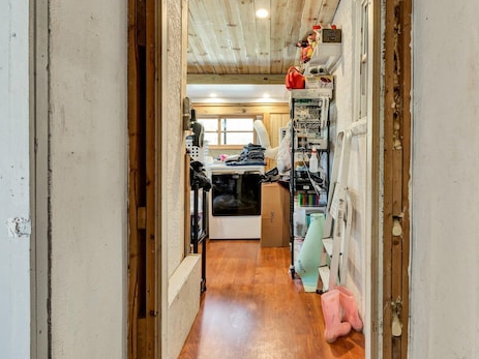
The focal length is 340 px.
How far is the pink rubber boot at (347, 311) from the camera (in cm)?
218.8
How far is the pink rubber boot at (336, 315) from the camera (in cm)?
212.9
